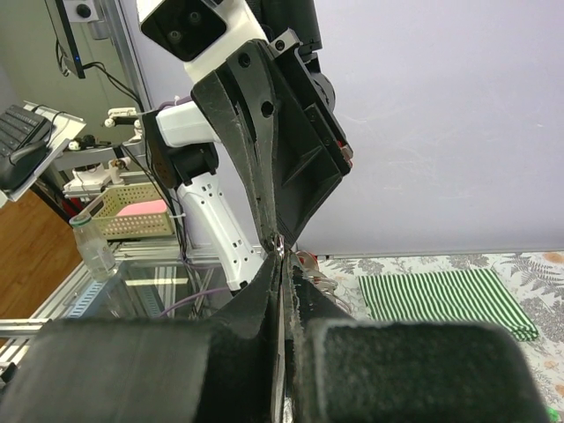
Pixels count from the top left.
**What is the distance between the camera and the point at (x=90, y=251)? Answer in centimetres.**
81.2 centimeters

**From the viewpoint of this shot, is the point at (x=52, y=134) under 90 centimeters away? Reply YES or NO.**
YES

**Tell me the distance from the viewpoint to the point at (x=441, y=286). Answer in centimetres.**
70.6 centimeters

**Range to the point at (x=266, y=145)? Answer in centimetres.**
19.0 centimeters

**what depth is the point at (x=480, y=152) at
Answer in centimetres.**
74.2 centimeters

